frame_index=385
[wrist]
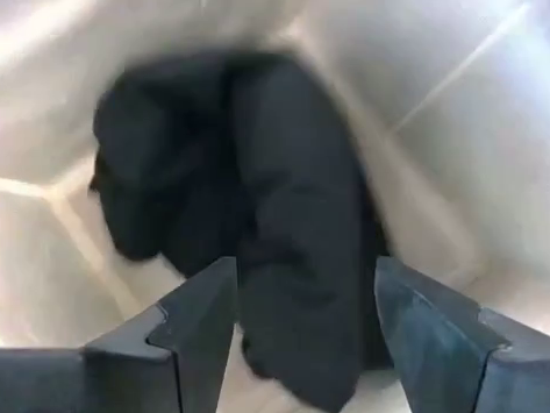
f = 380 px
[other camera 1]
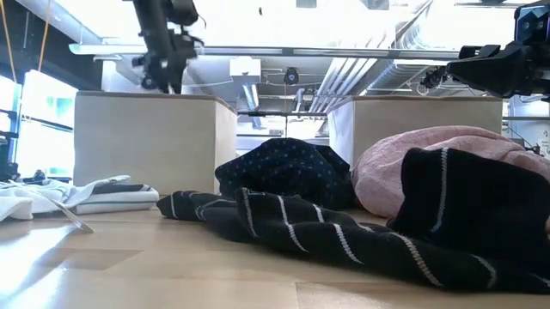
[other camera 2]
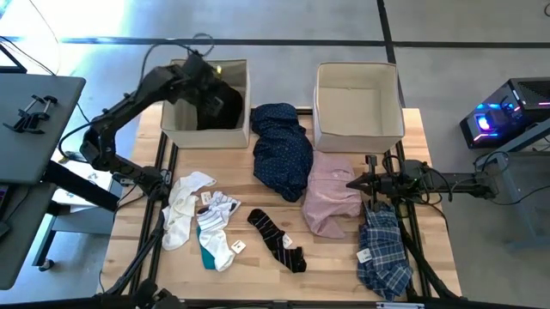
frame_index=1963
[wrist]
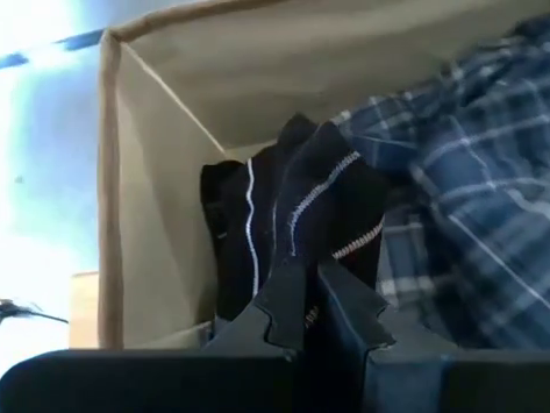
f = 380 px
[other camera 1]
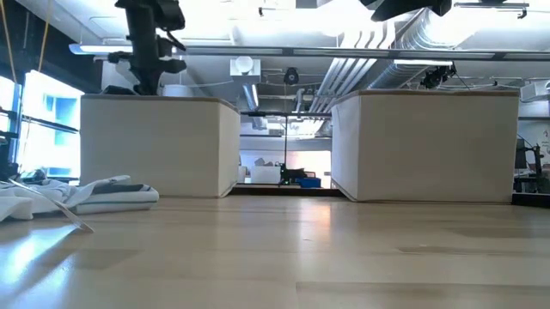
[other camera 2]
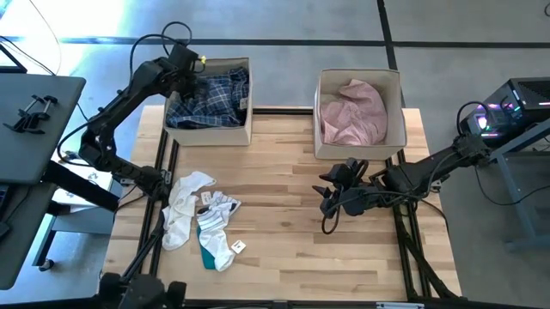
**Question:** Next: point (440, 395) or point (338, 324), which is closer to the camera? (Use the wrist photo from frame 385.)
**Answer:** Point (440, 395)

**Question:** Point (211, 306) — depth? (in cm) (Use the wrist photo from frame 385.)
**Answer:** 7 centimeters

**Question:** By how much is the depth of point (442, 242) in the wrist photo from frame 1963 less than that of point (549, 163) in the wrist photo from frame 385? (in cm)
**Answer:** 3 centimeters

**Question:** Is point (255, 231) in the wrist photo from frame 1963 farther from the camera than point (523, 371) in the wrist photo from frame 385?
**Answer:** Yes

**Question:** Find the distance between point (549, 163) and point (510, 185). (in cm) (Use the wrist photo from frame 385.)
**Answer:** 4 centimeters

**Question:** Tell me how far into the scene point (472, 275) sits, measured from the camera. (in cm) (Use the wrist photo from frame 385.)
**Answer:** 30 centimeters

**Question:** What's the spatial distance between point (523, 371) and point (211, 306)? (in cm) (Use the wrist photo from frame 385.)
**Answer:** 5 centimeters

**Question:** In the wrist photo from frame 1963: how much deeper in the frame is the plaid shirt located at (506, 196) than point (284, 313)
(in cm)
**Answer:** 8 centimeters

